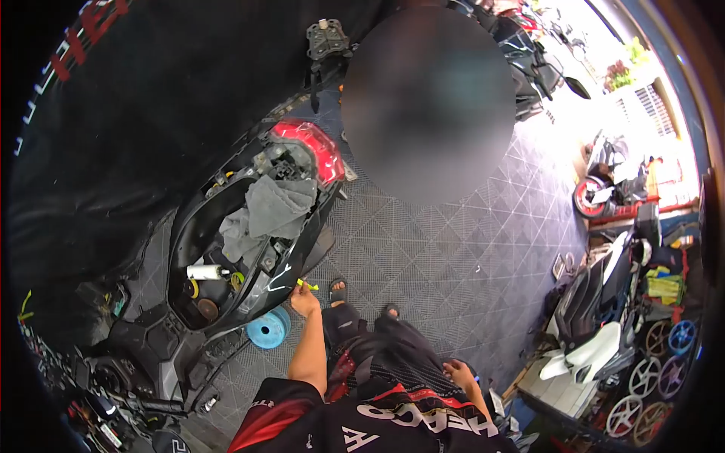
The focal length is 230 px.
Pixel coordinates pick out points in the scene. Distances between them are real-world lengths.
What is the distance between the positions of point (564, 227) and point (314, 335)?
2860 millimetres

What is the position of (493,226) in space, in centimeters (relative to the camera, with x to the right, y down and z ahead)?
(106.9, -0.4, 171.0)

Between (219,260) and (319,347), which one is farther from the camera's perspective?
(219,260)

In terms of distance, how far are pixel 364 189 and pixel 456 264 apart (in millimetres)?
857

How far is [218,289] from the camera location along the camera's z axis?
0.81 meters

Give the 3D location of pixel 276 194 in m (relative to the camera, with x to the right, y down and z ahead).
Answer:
(-0.220, -0.082, 0.557)

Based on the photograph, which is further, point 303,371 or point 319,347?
point 319,347

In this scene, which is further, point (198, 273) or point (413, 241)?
point (413, 241)

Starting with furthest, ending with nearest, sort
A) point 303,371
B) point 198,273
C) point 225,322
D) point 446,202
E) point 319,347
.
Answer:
point 446,202 → point 198,273 → point 225,322 → point 319,347 → point 303,371

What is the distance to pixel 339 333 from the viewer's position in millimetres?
658

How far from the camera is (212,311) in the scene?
31.16 inches

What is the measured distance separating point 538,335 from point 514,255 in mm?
1043

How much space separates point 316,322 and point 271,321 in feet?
2.40

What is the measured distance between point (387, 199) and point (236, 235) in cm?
106.9

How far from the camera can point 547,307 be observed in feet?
5.48

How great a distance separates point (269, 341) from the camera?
113.9 centimetres

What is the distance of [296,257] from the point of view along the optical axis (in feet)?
2.55

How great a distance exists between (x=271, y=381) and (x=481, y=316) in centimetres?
172.8

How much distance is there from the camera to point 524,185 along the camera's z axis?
1.84 metres

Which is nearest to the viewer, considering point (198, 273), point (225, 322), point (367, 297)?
point (225, 322)

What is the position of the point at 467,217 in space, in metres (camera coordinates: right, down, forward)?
(0.808, -0.071, 1.684)

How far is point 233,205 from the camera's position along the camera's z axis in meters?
0.76

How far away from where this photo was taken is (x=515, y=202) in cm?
179.9
